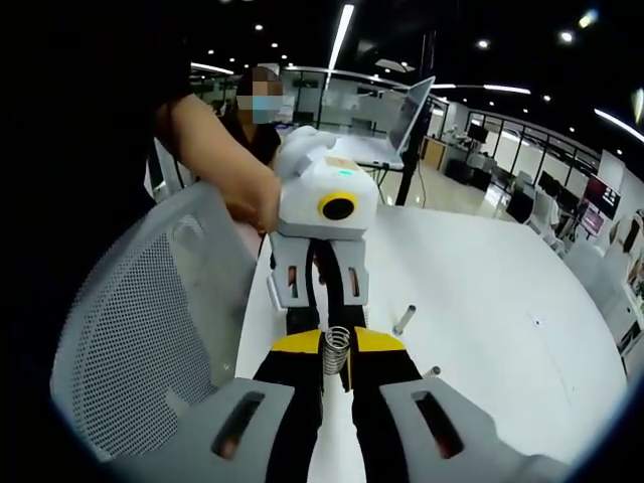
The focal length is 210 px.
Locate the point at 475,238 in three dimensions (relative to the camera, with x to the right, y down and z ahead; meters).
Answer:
(0.451, 0.002, 0.557)

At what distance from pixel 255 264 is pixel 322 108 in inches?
208.60

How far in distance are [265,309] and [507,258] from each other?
67.5cm

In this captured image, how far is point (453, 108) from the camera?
451.5cm

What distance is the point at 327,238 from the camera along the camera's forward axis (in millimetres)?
183

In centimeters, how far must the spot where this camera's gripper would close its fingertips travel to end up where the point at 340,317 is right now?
3.3

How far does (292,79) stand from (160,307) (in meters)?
5.729

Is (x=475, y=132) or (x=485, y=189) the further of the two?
(x=485, y=189)

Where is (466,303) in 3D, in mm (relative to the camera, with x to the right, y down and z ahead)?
(261, 125, 338)

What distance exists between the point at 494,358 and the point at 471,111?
6.860 meters

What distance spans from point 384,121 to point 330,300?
17.672ft

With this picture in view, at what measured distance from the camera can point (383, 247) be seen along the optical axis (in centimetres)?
46.2

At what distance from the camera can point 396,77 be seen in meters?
4.014

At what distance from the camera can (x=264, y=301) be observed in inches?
11.91

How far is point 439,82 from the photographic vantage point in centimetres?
400.2

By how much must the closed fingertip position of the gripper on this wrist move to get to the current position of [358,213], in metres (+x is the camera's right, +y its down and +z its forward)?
(0.017, -0.080, 0.032)

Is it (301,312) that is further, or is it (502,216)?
(502,216)

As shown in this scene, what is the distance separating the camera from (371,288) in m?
0.355

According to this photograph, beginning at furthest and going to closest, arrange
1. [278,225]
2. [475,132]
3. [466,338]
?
[475,132] > [466,338] > [278,225]

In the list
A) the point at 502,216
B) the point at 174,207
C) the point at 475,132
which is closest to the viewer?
the point at 174,207

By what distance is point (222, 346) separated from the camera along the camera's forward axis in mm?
231

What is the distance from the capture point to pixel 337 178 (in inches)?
5.54

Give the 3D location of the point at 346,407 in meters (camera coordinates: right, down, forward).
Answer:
(0.018, 0.192, 0.186)

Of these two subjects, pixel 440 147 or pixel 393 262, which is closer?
pixel 393 262

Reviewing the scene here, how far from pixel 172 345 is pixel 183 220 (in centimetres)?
15.1

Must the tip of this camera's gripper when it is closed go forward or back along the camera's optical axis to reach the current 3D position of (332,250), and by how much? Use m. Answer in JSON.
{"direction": "forward", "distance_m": 0.060}

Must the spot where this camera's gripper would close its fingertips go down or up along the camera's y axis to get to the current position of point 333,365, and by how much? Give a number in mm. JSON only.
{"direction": "down", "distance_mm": 25}
